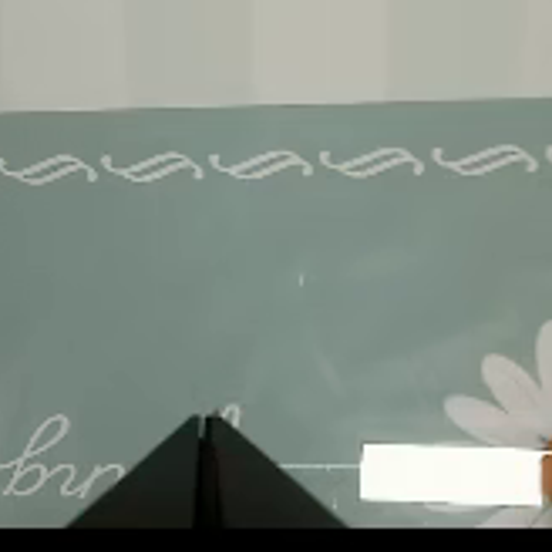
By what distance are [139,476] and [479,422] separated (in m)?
0.19

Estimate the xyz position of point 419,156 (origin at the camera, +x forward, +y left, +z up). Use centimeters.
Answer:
(27.7, -5.0, 4.2)

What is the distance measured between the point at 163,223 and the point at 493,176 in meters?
0.12

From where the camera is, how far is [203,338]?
29.5cm

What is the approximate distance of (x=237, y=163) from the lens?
0.27 m

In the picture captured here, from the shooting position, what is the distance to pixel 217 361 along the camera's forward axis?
29.9cm

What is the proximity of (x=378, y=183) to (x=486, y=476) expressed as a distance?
0.13 meters

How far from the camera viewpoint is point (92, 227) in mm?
278

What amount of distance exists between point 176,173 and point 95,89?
0.04m

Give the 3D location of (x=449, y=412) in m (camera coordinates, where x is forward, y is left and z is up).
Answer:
(0.310, -0.067, -0.053)

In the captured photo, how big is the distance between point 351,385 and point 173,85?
13.2cm

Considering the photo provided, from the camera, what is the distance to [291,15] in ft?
0.85

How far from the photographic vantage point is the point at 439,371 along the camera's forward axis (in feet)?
1.00

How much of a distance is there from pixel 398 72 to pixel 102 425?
6.87 inches

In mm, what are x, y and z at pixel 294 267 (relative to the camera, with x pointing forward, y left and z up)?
(287, -7, 3)

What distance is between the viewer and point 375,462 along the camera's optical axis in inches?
12.45

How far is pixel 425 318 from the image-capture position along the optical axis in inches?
11.67

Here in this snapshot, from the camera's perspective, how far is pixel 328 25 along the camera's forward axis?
26.0 cm
